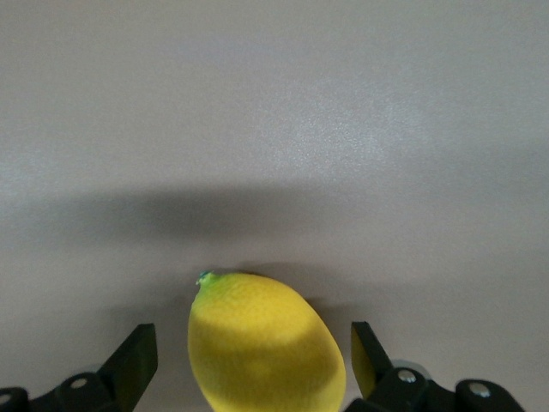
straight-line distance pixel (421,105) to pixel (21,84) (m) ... 0.222
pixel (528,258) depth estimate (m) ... 0.192
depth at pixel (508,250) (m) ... 0.191
